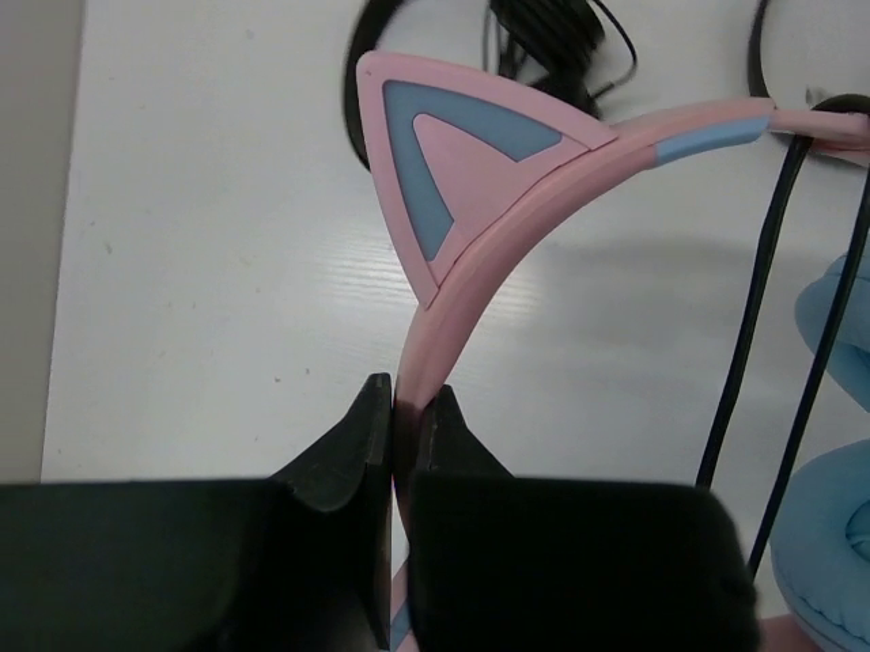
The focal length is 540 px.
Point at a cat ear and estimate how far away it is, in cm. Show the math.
Pixel: (460, 139)
Edge pixels: (371, 53), (509, 208)
Span in pixels = √((509 - 371)² + (208 - 53)²) = 208 px
True span ≈ 4.3 cm
Depth = focal length × true span / span in pixels = 540 × 4.3 / 208 = 11.2 cm
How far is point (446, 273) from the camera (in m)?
0.120
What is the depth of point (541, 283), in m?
0.350
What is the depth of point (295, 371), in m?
0.394
